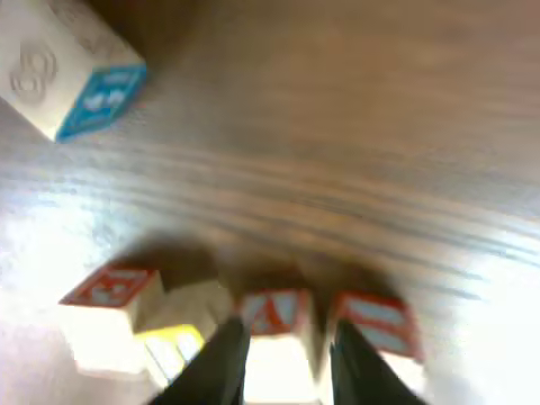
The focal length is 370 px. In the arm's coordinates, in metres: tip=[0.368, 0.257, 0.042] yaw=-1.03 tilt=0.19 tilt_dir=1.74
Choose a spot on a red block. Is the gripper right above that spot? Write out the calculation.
Red block: at (277, 326)
Where the gripper would land: (309, 248)
Error right in the picture ≈ -0.008 m
Error up in the picture ≈ -0.020 m
Picture right, in the arm's axes = (cos(yaw), sin(yaw)) = (cos(-1.03), sin(-1.03)) = (0.515, -0.857)
Picture up, in the arm's axes = (-sin(yaw), cos(yaw)) = (0.857, 0.515)
Move = error right · picture right + error up · picture up = -0.008 · (0.515, -0.857) + (-0.020) · (0.857, 0.515) = (-0.021, -0.003) m
Target = tip + move = (0.368, 0.257) + (-0.021, -0.003) = (0.347, 0.254) m
Distance to move = √((-0.021)² + (-0.003)²) = 0.021 m
Lined up (within 0.02 m)? 0.021 ≥ 0.02, so no
